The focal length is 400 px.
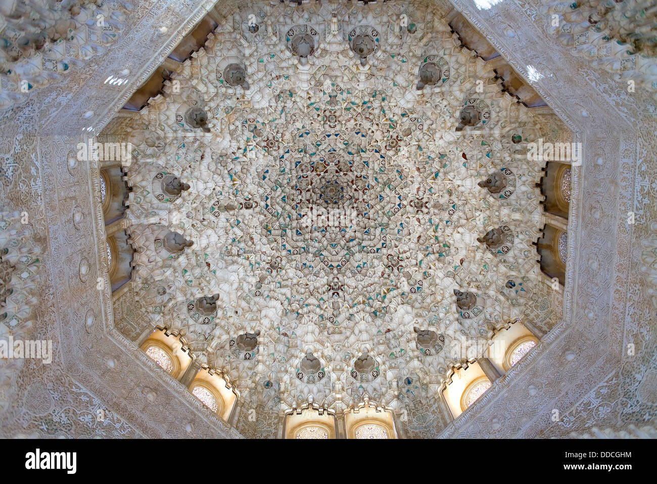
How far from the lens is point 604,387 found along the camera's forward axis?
270 inches

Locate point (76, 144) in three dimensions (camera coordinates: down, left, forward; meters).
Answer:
(-1.64, 4.23, 6.65)

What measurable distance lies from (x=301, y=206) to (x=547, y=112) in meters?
6.14

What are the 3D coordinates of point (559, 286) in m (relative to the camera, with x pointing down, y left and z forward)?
(0.95, -4.93, 8.49)

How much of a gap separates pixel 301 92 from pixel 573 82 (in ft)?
19.6

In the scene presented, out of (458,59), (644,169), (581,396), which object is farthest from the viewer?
(458,59)

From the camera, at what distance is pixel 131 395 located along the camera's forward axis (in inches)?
296

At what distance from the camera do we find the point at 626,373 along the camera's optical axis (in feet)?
21.7

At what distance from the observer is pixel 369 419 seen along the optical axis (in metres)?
9.57

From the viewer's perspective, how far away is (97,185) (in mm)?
7207

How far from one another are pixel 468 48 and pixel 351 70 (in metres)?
2.73

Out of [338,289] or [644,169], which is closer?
[644,169]

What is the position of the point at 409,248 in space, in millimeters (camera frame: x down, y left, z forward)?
(171, -2192, 10734)

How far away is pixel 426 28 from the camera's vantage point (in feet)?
29.2

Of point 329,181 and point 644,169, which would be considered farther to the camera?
point 329,181

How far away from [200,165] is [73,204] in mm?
3585

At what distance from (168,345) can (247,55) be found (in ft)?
23.4

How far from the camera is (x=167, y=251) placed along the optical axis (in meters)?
9.95

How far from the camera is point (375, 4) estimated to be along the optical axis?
8.84 m

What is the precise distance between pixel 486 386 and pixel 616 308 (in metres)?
3.32

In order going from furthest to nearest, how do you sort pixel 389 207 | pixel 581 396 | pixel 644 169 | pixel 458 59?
1. pixel 389 207
2. pixel 458 59
3. pixel 581 396
4. pixel 644 169

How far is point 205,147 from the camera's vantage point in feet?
32.5
